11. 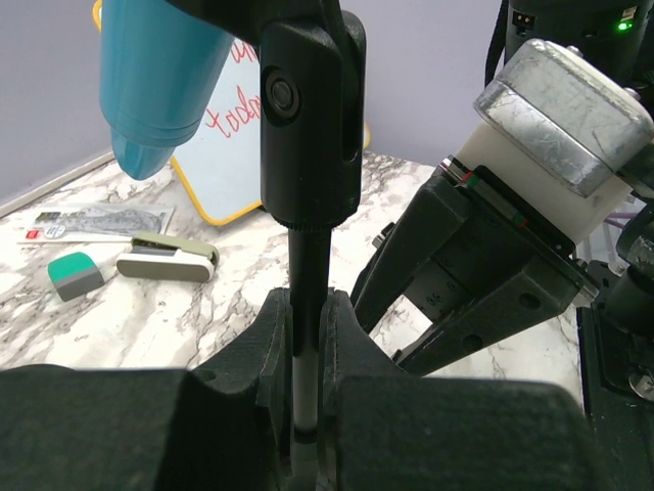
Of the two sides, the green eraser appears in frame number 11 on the left.
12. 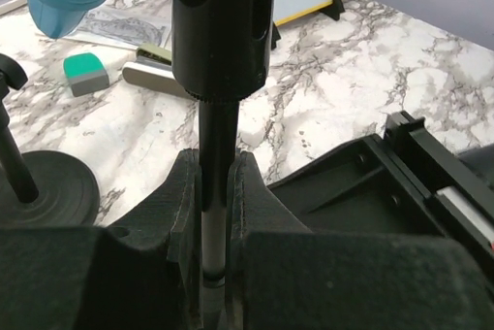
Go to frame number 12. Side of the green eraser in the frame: left.
